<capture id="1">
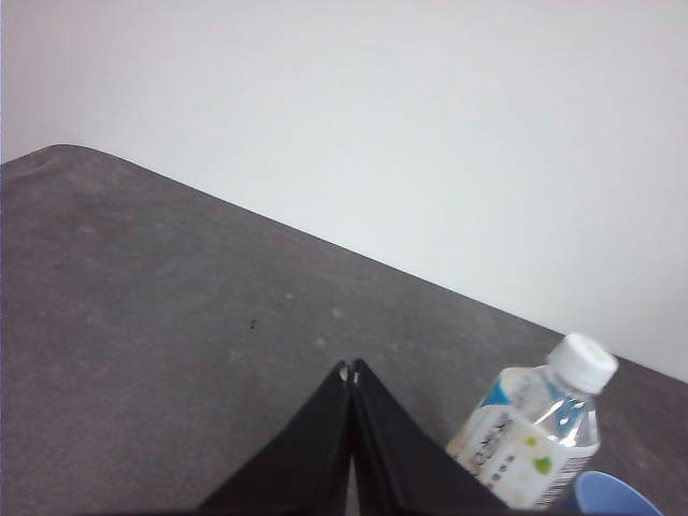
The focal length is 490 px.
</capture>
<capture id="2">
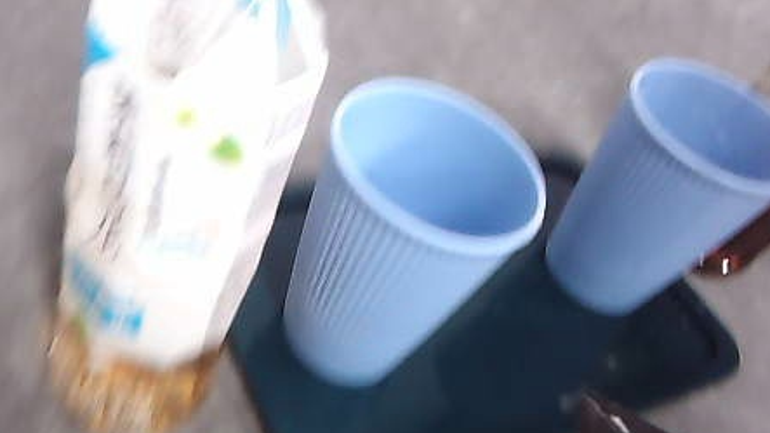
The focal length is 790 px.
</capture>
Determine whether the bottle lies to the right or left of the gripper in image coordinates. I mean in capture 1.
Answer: right
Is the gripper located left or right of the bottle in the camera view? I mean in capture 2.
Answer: right
